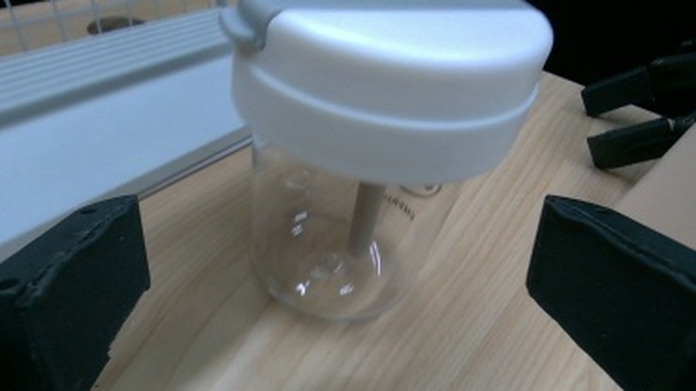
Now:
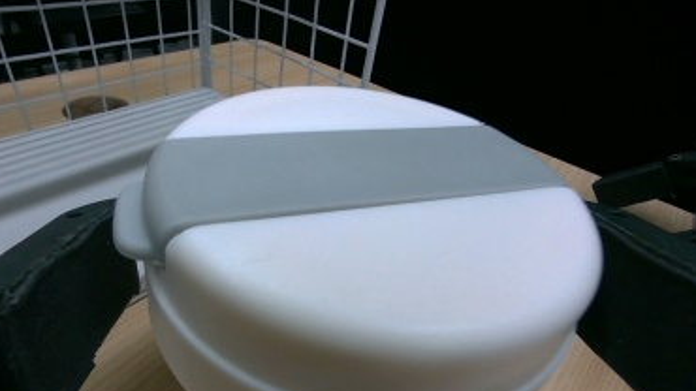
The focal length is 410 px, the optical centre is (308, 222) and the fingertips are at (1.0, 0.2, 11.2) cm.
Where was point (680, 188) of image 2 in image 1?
[658, 91]
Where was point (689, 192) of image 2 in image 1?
[666, 95]
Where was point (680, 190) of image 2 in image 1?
[658, 93]
